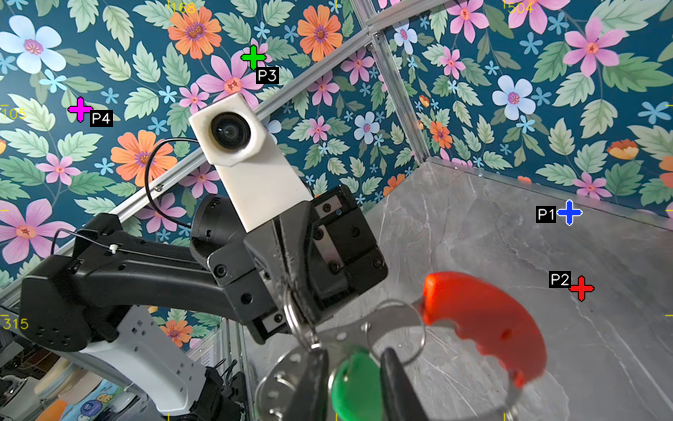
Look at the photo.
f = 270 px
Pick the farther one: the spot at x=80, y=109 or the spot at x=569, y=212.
spot at x=80, y=109
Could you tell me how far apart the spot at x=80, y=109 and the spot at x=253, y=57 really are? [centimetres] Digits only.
37.3
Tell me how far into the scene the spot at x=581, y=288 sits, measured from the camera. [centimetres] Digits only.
39.8
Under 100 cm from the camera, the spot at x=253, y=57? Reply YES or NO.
YES
